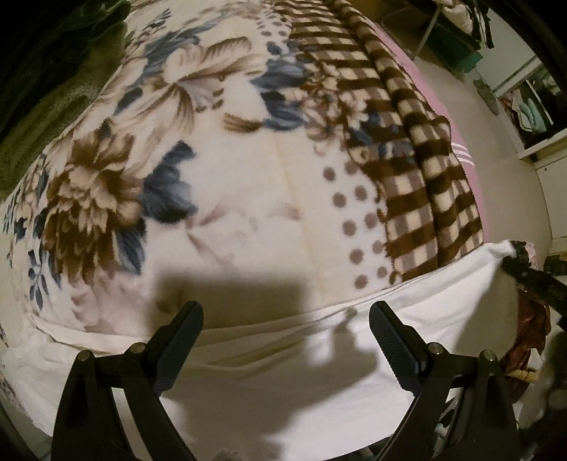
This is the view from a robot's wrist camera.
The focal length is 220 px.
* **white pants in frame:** 1
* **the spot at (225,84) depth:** 21.8 cm
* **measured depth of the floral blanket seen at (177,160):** 20.6 cm
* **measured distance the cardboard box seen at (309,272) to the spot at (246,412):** no cardboard box in view
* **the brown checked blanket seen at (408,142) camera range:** 24.3 cm
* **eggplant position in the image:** not in the image
